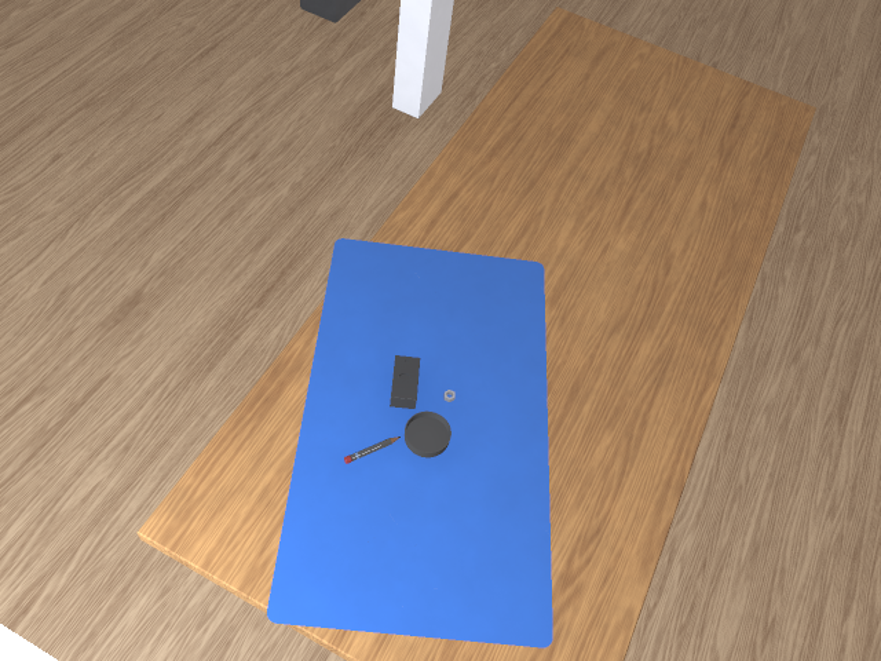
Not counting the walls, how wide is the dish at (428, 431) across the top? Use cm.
6.6cm

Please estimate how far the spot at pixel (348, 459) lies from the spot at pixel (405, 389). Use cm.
13.8cm

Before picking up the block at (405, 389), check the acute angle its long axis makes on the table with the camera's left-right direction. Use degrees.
87 deg

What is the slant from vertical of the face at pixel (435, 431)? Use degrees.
90 deg

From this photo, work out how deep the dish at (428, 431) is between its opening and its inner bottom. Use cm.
1.3cm

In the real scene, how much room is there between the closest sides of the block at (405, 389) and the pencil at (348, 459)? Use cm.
5.2cm

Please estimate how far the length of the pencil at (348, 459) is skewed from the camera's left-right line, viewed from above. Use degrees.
29 deg

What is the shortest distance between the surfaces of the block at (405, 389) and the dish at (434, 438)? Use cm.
1.6cm

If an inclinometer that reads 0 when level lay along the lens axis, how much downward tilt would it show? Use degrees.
54 deg

